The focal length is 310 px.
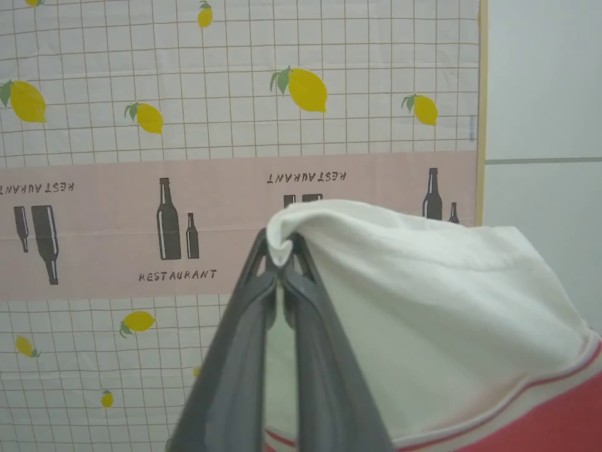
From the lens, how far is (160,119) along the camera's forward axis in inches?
23.54

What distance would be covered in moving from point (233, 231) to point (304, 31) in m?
0.44

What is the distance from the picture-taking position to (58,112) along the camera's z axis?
22.14 inches

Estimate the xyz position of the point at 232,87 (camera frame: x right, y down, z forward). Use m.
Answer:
(-0.142, -0.287, 0.611)

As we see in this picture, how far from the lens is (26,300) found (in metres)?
0.62

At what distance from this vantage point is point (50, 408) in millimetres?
666

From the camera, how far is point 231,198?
2.119 ft

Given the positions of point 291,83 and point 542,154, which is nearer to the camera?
point 291,83

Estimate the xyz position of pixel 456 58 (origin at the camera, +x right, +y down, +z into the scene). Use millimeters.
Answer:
(335, -362, 677)

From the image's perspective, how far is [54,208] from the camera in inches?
23.36

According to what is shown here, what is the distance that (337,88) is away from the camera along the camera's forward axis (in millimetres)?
647

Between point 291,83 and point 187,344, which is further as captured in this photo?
point 187,344

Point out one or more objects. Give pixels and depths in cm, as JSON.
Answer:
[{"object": "pale wooden strip", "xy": [482, 93], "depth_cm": 69.6}, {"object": "plain pale wall", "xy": [576, 81], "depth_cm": 83.9}, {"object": "printed panel", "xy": [181, 125], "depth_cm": 60.7}]

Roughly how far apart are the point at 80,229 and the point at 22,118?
25.8cm

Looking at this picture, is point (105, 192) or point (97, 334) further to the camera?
point (97, 334)

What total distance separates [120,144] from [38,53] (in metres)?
0.24

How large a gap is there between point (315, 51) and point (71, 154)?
1.818 ft

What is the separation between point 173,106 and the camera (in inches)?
23.53
